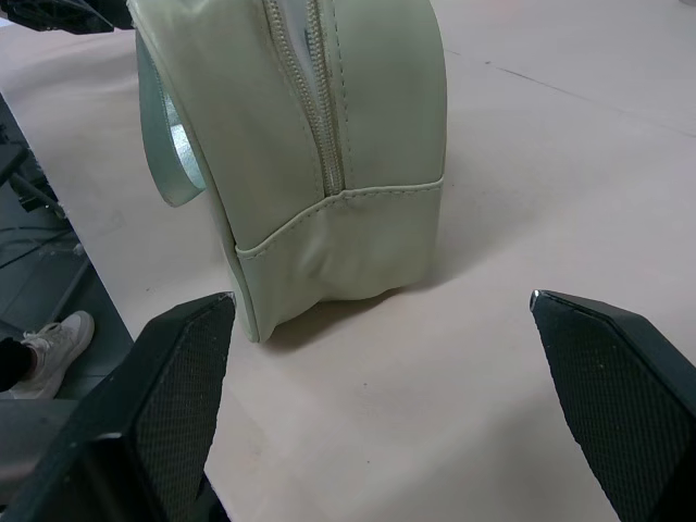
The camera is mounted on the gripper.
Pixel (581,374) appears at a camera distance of 8.2 cm.
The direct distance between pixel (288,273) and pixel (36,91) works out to 46.8 cm.
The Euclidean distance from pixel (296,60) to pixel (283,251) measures 6.7 cm.
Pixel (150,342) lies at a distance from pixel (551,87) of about 38.9 cm.
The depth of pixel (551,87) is 35.9 cm.
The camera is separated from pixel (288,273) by 17.3 cm.
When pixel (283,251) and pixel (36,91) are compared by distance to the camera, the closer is pixel (283,251).
